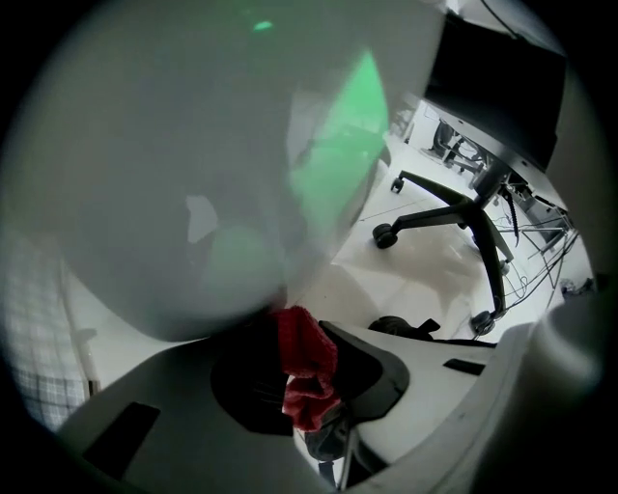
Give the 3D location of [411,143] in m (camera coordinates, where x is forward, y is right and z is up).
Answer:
(1.221, 1.137, 1.137)

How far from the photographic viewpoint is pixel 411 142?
1.217 m

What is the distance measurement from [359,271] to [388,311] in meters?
0.106

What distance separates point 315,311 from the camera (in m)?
0.259

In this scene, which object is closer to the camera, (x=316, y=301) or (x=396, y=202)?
(x=316, y=301)

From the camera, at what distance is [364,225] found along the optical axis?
0.405m

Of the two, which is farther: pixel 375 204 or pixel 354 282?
pixel 375 204

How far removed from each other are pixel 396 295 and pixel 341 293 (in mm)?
130

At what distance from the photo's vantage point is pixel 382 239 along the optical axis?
34.4 cm

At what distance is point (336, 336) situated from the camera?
7.8 cm

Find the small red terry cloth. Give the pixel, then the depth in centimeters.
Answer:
(301,343), 8.2 centimeters

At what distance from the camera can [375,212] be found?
1.461ft

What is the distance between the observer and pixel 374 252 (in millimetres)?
351

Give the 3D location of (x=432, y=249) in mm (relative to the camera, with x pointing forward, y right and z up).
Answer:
(379, 386, -12)

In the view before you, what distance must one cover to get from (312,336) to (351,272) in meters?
0.251

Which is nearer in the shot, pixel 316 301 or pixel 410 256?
pixel 316 301

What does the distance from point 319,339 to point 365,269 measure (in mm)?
273

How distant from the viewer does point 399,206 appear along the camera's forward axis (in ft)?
1.594
